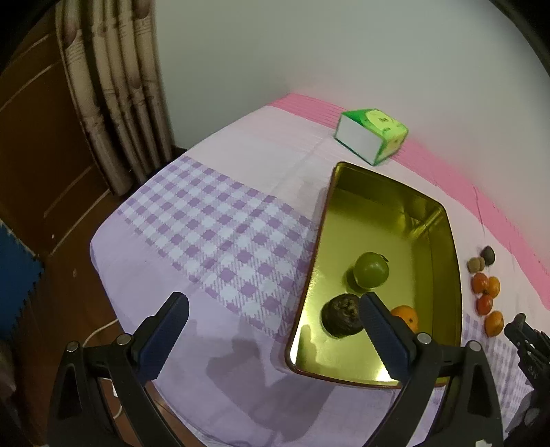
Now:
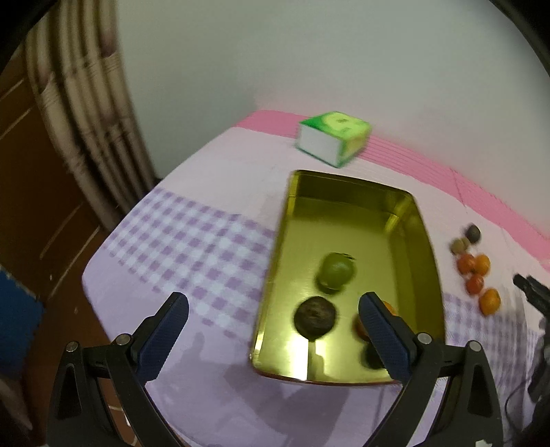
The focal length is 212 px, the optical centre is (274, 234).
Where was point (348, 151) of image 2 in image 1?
[385, 151]
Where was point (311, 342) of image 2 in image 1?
[341, 340]
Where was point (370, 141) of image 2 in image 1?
[403, 144]
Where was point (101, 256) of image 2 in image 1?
[114, 222]
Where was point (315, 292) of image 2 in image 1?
[348, 290]
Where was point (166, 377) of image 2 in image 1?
[181, 364]
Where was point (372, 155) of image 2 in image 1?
[405, 159]
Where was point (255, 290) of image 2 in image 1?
[286, 279]
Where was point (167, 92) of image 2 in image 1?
[199, 61]
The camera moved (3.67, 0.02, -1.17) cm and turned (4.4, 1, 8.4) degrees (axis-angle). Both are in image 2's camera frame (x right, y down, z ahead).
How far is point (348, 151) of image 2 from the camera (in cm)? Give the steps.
In image 1: (385, 151)
Lens distortion: too large to triangulate
Depth ≈ 34.3 cm
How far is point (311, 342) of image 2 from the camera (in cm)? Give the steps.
In image 1: (341, 340)
Lens distortion: too large to triangulate
Depth ≈ 18.2 cm
